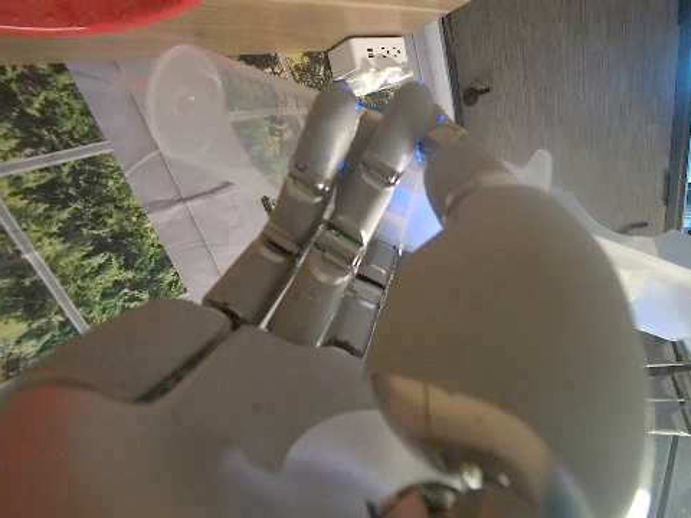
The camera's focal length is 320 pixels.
Pick the farther one: the spot at <58, 217> or the spot at <367, 92>.
=> the spot at <367, 92>
how far away is the spot at <10, 255> from the camera in this shot
=> approx. 39.3 cm
How far from the camera would you say the spot at <82, 325> is?
=> approx. 42.9 cm
How much farther from the camera is the spot at <495, 36> than the spot at <259, 22>?
=> approx. 108.1 cm
Could you estimate how far the spot at <674, 158> is from the camera?
=> approx. 122.0 cm
What is the distance between the spot at <259, 22> and the spot at <495, 36>, measured point to point?
=> approx. 153.7 cm
Estimate the real-world distance between the spot at <82, 325> and the spot at <10, 255>.
=> approx. 9.5 cm
